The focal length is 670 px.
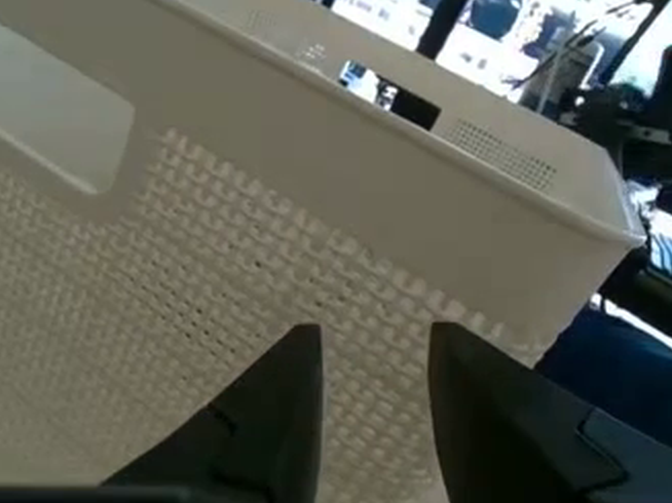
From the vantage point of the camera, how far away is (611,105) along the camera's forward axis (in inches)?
21.61

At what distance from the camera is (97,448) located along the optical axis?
18.3 cm

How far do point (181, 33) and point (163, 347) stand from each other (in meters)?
0.076

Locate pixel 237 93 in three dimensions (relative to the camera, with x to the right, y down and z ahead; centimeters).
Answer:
(-2.1, -3.3, 13.8)

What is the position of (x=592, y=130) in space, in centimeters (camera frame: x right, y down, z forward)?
(21.2, -10.1, 56.0)

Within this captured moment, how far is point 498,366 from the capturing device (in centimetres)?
8.8

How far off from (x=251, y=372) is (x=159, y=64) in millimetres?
86

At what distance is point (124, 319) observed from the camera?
16.7 cm

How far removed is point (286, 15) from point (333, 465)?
41.4 centimetres

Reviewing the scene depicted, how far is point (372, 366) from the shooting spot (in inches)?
5.70

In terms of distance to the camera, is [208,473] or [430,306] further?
[430,306]

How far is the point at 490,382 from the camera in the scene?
8.3cm

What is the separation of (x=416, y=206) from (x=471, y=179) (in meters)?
0.012

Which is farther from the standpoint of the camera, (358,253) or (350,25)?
(350,25)

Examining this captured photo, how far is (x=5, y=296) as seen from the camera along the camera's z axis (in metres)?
0.181

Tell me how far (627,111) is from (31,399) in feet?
1.706

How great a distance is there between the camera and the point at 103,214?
0.526 feet

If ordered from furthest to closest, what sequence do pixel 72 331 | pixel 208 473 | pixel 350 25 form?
pixel 350 25 → pixel 72 331 → pixel 208 473

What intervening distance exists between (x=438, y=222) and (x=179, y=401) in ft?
0.271

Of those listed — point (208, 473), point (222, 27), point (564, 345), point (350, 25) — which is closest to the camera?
point (208, 473)

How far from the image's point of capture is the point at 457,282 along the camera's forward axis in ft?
0.434

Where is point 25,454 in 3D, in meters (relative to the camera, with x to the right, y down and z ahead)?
(-0.093, 0.061, 0.195)

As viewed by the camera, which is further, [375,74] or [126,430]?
[375,74]
